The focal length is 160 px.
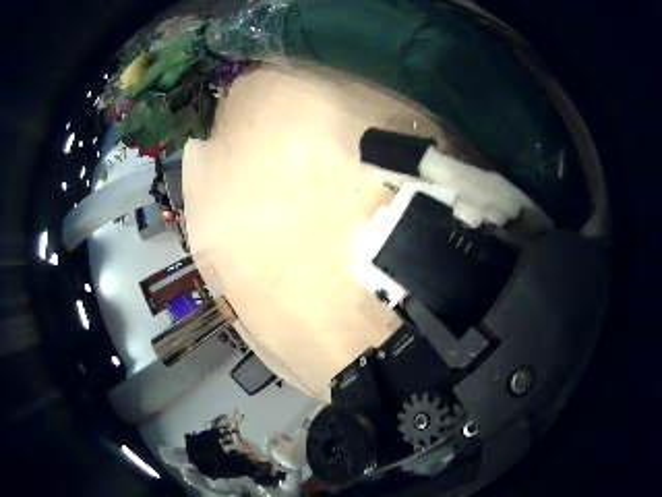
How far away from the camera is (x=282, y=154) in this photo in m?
0.09

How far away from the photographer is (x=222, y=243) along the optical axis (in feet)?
0.74

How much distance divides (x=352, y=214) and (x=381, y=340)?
99 mm

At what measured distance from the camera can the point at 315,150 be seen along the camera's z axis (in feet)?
0.26

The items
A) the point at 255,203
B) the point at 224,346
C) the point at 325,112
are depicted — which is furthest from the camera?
the point at 224,346

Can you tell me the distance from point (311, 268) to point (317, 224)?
0.04m

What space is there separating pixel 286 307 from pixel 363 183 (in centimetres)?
15.7

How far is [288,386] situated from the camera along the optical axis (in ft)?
5.26

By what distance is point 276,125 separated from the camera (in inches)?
3.42

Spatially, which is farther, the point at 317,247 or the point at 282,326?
the point at 282,326

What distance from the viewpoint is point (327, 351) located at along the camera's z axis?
0.532 ft

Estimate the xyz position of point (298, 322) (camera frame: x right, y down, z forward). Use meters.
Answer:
(-0.031, 0.090, 0.170)

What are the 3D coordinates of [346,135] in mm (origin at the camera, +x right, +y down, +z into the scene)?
(10, -54, 68)

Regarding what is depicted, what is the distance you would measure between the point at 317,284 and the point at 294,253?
0.03 m

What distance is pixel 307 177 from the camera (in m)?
0.09

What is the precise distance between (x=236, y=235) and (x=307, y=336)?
152 mm

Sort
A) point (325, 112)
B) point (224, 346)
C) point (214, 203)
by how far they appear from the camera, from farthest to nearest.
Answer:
1. point (224, 346)
2. point (214, 203)
3. point (325, 112)

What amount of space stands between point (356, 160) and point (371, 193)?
1.8 cm

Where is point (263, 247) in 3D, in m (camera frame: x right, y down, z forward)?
(-0.061, 0.003, 0.149)

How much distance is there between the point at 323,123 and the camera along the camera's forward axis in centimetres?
7.1

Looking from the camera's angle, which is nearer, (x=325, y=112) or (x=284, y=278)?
(x=325, y=112)

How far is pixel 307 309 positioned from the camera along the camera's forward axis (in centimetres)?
14.8

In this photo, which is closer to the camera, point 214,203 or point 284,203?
point 284,203
